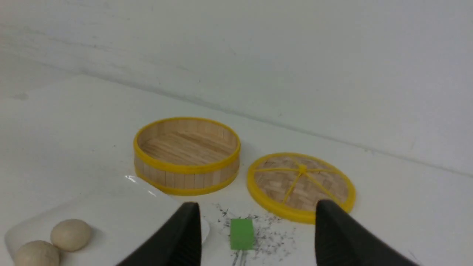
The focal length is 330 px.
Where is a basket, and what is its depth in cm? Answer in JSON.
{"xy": [186, 147], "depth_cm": 73.3}
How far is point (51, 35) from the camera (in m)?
1.194
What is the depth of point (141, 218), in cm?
57.0
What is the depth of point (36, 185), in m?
0.616
